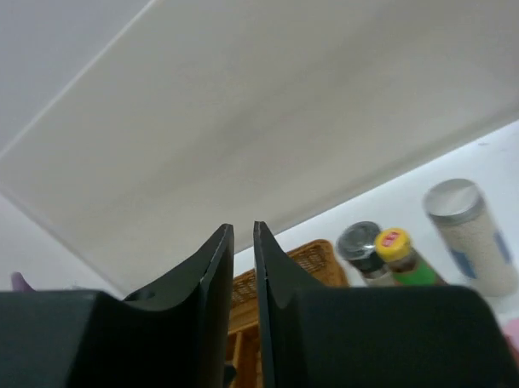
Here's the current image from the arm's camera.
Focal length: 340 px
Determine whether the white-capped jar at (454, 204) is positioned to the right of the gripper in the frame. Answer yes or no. yes
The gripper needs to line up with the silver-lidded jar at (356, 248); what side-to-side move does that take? 0.135 metres to the right
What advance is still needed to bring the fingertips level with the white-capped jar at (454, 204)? 0.131 metres
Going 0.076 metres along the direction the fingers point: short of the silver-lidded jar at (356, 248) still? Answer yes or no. yes
